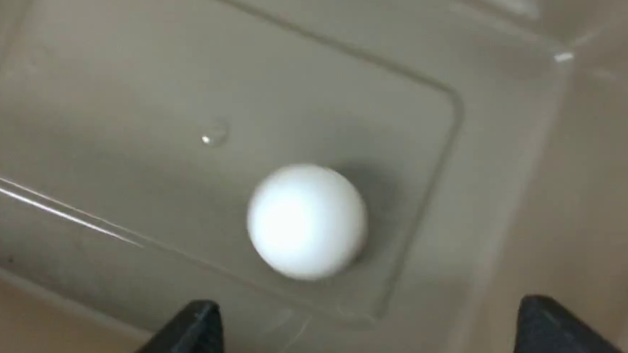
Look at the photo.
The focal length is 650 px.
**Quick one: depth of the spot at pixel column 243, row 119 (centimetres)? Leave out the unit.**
24.6

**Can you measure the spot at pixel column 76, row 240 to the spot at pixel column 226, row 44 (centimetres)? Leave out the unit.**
9.2

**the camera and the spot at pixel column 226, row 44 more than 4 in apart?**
Yes

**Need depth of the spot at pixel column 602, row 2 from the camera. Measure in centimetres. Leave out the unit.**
22.1

